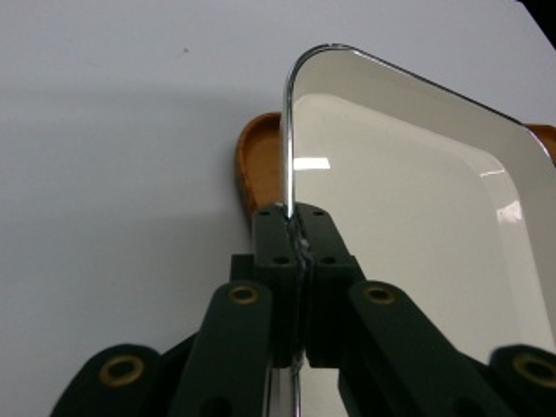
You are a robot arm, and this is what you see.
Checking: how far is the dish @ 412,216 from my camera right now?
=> 180 millimetres
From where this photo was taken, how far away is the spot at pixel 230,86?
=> 222 millimetres
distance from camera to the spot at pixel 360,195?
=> 172 millimetres
